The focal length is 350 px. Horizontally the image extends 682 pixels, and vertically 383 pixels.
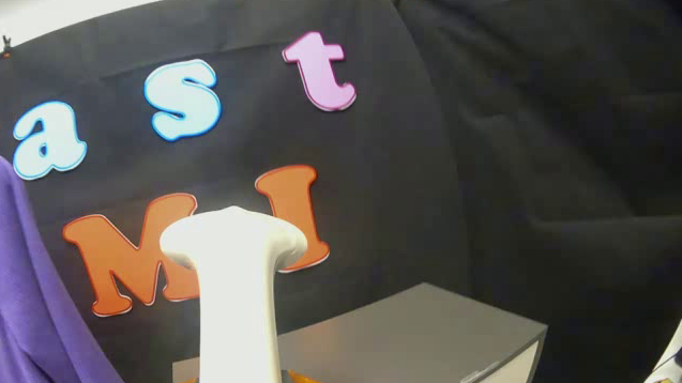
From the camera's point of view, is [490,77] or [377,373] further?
[490,77]

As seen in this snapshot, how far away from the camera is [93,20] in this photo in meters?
0.811

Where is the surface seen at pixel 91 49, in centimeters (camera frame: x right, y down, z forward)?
(-70.9, -54.8, 79.9)

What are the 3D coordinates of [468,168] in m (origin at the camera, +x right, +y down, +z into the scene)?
(0.459, -0.104, 1.197)

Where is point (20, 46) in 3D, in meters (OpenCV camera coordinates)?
(-0.974, -0.631, 0.700)

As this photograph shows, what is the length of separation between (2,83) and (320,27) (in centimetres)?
107.3

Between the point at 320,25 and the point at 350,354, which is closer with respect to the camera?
the point at 350,354

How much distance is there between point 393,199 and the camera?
112.7cm

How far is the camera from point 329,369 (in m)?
0.449

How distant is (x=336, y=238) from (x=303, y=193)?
0.608 feet

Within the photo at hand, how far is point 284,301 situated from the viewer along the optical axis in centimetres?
97.7

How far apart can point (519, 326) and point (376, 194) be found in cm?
69.0

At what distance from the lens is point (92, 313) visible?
2.387 ft

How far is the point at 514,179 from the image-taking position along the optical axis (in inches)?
41.84

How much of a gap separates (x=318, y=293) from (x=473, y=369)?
68.2 cm

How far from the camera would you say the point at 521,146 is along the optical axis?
1.014m

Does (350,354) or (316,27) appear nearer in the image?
(350,354)

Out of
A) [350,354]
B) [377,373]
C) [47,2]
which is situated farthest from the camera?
[47,2]

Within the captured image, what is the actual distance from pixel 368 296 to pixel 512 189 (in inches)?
24.75

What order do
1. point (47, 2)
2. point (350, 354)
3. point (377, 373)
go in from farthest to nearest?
point (47, 2) → point (350, 354) → point (377, 373)

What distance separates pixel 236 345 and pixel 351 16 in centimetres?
128.9

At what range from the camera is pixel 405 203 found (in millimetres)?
1141

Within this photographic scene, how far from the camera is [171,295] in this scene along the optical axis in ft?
2.735
